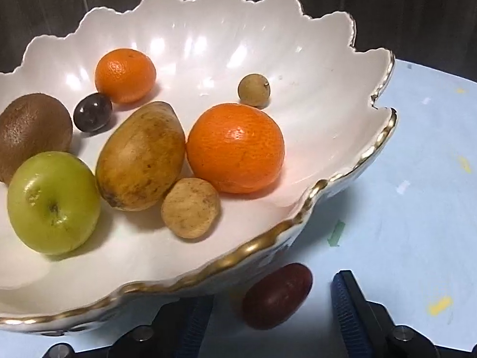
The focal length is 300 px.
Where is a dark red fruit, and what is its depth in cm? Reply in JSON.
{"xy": [275, 296], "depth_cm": 11.1}
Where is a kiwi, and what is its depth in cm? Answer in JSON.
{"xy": [28, 133], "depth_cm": 12.1}
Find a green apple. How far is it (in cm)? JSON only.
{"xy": [52, 202], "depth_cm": 9.9}
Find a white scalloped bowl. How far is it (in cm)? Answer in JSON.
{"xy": [324, 76], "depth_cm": 17.1}
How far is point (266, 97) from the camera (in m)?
0.189
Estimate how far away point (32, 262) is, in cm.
10.7
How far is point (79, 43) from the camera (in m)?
0.196
